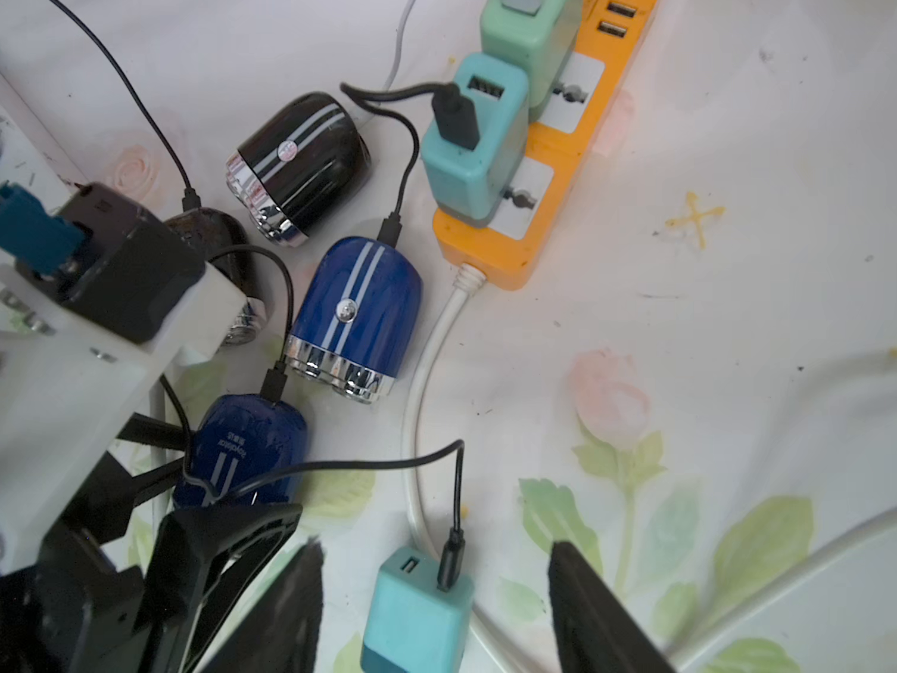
(1) The gripper should point straight at the teal charger plug at (531, 40). How far must it move in each in-plane direction? In cm, please. Leave out the unit. Use signs: + is left and down.
Solution: -3, -11
(2) Shift needed to aim at the teal rectangular plug adapter at (420, 617), excluding any forward motion? In cm, please. Leave out the unit. Positive means left and down.
Solution: 1, 9
(3) Determine if the end effector, advanced 20 centimetres along its pointing direction, would still be short of the teal charger plug at (531, 40). (yes/no)
Solution: No.
(4) Could you estimate how far the teal rectangular plug adapter at (420, 617) is from the camera? In cm, please. Leave out the unit.
Solution: 17
